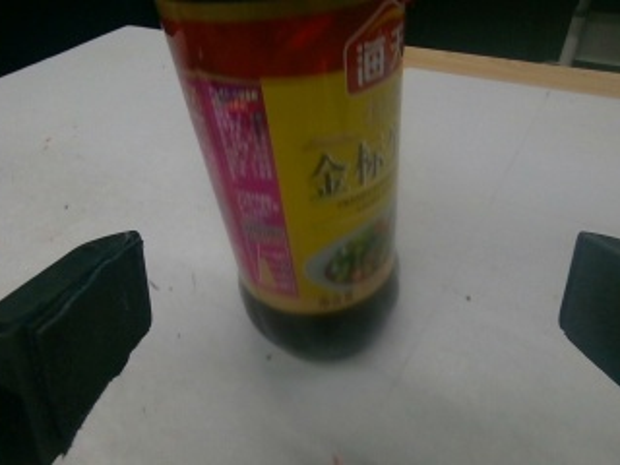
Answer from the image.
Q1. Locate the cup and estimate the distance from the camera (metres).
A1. I can't find the cup in this picture.

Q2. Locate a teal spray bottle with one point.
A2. The camera can't see the teal spray bottle from here.

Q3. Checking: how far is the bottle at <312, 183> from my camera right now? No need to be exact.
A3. About 0.11 m.

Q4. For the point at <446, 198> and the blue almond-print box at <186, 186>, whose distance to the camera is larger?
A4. I can't answer that: there isn't a blue almond-print box in the photo.

